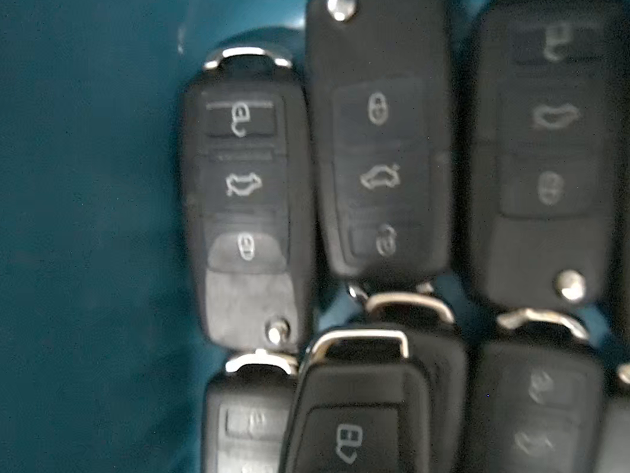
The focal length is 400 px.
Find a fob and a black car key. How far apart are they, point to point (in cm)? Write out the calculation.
Fob: pixel (248, 170), depth ≈ 9.2 cm
Black car key: pixel (378, 41), depth ≈ 8.4 cm
Offset in the image plane ≈ 3.7 cm
Depth offset = 9.2 − 8.4 = 0.8 cm
Straight-line distance = √(offset in the image plane² + depth offset²) = √(3.7² + 0.8²) = 3.8 cm
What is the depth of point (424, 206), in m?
0.09
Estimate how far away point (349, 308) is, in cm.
10.8
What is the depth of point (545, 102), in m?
0.08
